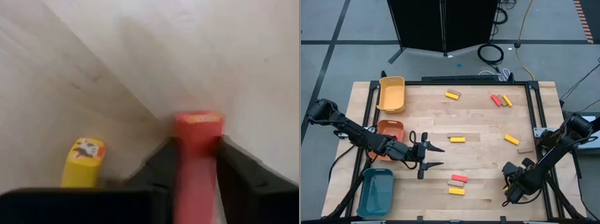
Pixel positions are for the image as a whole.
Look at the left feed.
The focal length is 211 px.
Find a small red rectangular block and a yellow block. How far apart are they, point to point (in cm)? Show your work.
Small red rectangular block: pixel (198, 155), depth ≈ 10.7 cm
Yellow block: pixel (81, 165), depth ≈ 9.4 cm
Gap in the image plane ≈ 5.4 cm
Depth gap = 10.7 − 9.4 = 1.3 cm
Distance = √(gap in the image plane² + depth gap²) = √(5.4² + 1.3²) = 5.6 cm
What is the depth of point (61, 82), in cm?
10.3
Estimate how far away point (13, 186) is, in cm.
11.3
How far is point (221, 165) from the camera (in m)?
0.08
